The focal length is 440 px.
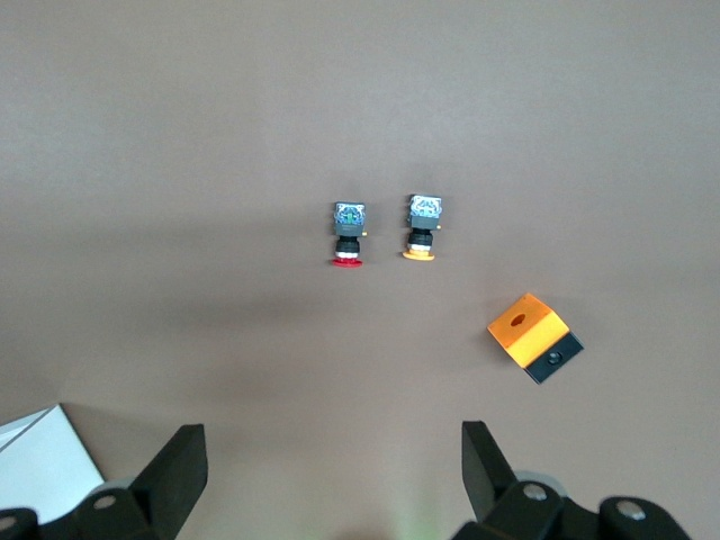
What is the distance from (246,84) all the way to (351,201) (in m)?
0.179

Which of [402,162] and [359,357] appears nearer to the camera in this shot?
[402,162]

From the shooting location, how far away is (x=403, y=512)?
25.60 inches

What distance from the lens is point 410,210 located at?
1.693ft

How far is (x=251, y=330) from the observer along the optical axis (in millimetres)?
568

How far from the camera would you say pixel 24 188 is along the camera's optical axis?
0.516m

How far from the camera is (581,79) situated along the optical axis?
50.3cm

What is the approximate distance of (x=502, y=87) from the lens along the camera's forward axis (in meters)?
0.503

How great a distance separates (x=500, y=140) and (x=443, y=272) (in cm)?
17.4

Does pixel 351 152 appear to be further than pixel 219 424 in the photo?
No

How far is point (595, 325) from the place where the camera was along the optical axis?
0.581 m

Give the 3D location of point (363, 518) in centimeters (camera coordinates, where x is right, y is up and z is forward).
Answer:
(0.2, -37.1, 65.0)

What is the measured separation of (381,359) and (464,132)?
307 mm

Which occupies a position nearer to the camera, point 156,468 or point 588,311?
point 156,468

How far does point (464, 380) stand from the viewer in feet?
1.957

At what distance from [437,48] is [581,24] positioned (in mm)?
165

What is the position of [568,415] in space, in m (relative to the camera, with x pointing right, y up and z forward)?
(0.292, -0.205, 0.614)

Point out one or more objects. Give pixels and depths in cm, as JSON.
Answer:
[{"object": "orange cube", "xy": [534, 336], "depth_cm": 50.5}]
